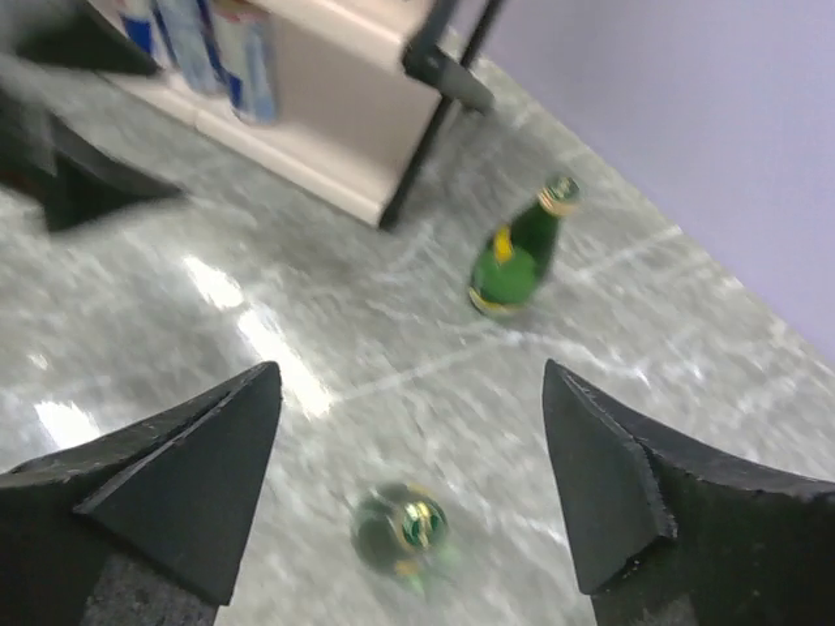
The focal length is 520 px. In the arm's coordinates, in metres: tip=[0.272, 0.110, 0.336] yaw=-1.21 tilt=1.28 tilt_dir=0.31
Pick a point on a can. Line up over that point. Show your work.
Can: pixel (242, 25)
Going straight down, the gripper lands at: (362, 478)
Error right in the image ≈ -0.131 m
Error up in the image ≈ 0.359 m
Image right, in the arm's axes = (cos(yaw), sin(yaw)) = (cos(-1.21), sin(-1.21)) = (0.353, -0.936)
Image up, in the arm's axes = (-sin(yaw), cos(yaw)) = (0.936, 0.353)
Move = error right · image right + error up · image up = -0.131 · (0.353, -0.936) + 0.359 · (0.936, 0.353) = (0.290, 0.249) m
Goal = tip + move = (0.272, 0.110) + (0.290, 0.249) = (0.562, 0.359) m
Length of the move = √(0.290² + 0.249²) = 0.382 m
Lined up before moving (within 0.02 m)? 0.382 ≥ 0.02, so no
